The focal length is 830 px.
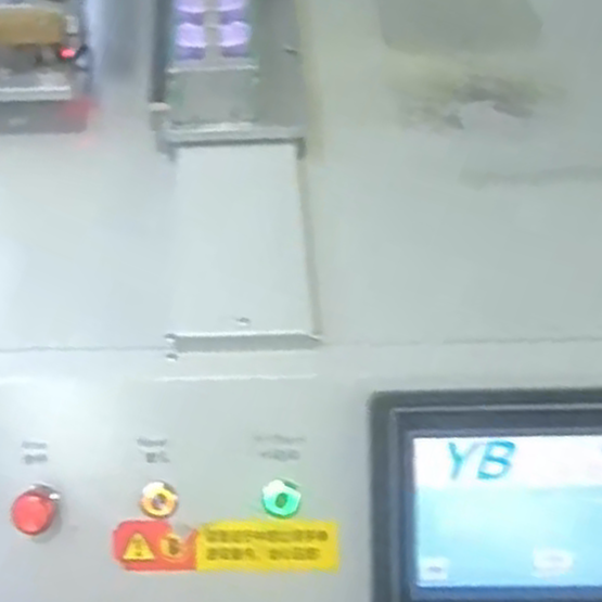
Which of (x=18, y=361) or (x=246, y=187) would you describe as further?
(x=246, y=187)

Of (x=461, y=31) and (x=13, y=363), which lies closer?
(x=13, y=363)

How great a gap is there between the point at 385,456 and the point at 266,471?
68mm

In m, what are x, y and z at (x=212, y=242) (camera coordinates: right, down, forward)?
(-0.054, -0.035, 0.491)

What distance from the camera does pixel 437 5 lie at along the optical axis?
2.101 ft

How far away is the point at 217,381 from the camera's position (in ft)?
1.564

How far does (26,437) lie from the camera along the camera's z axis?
465 millimetres

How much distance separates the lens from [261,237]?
1.634ft

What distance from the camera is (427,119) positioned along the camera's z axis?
590 mm

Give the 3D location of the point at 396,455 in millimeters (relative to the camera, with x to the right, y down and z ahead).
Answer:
(51, 85, 476)

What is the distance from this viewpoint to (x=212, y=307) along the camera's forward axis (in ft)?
1.567

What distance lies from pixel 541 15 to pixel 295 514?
40.6 cm

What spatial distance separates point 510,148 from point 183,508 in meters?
0.326

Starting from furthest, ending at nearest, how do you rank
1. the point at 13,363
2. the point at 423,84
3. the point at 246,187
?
the point at 423,84 > the point at 246,187 > the point at 13,363

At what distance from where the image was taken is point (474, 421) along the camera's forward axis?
1.578ft

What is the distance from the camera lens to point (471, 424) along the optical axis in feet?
1.573

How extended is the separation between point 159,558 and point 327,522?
99 mm

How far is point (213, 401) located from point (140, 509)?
0.247ft

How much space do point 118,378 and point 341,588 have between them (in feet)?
0.573

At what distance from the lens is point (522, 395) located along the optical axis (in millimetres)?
497

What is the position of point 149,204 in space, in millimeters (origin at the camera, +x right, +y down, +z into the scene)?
(-94, -60, 501)

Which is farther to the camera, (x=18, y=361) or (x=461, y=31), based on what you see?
(x=461, y=31)

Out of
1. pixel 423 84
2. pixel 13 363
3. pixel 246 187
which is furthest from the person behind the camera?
pixel 423 84
